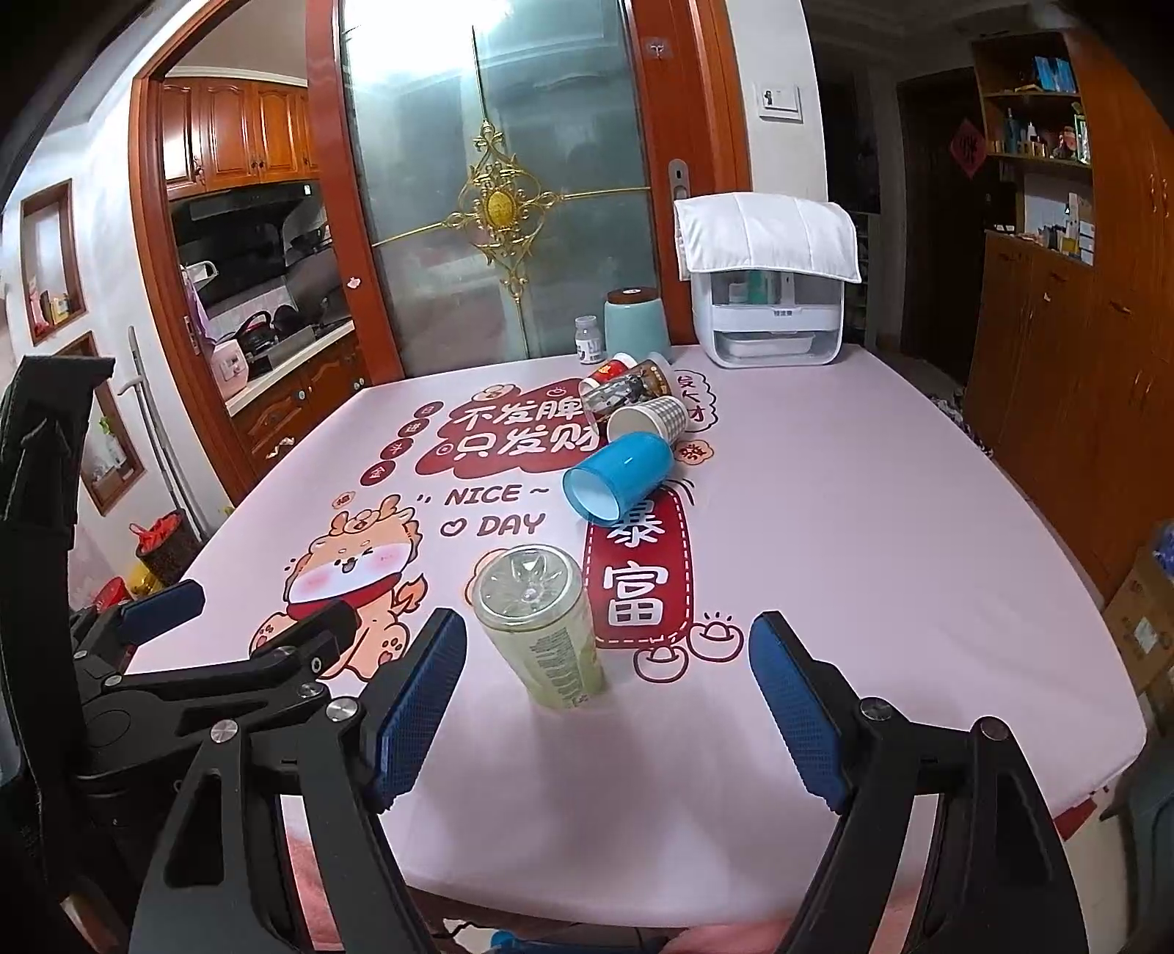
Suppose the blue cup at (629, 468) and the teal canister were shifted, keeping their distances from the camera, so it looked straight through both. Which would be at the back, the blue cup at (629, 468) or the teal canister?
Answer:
The teal canister
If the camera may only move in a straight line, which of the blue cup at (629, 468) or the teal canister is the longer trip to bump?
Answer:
The teal canister
